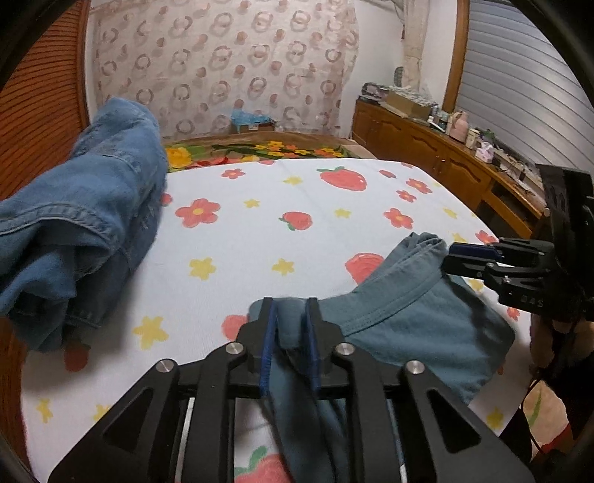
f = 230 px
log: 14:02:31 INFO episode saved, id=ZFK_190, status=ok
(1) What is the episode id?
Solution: ZFK_190
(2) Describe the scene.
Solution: A table or bed-like surface covered in a white cloth with strawberries and flowers holds a blue-green garment and a bundle of denim. Black gripper jaws are in the foreground, and another black gripper device reaches in from the right near a person's hand. Behind are a patterned curtain, a wooden cabinet with clutter on top, and a grey slatted shutter or blind.
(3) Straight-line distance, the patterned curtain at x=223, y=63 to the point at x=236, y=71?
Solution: approx. 13.2 cm
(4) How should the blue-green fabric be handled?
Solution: Pinch it gently by an edge or fold and lift slowly so it doesn't drag the tablecloth.
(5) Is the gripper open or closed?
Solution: The gripper in the foreground is partly open, with a gap between its fingertips.
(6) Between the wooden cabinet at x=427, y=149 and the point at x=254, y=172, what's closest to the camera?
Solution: the point at x=254, y=172
